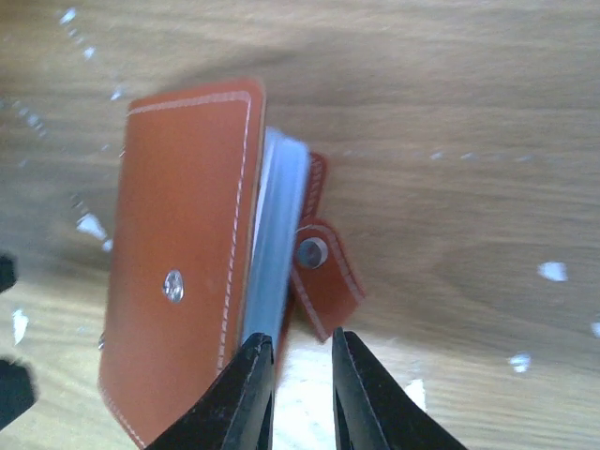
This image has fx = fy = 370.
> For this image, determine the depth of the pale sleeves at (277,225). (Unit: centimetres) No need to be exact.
10 centimetres
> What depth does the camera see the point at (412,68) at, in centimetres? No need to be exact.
12 centimetres
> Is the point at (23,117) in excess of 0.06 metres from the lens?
yes
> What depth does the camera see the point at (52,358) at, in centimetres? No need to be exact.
16 centimetres
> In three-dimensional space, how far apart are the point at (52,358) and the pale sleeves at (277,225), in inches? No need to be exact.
5 inches
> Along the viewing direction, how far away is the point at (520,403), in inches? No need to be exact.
5 inches
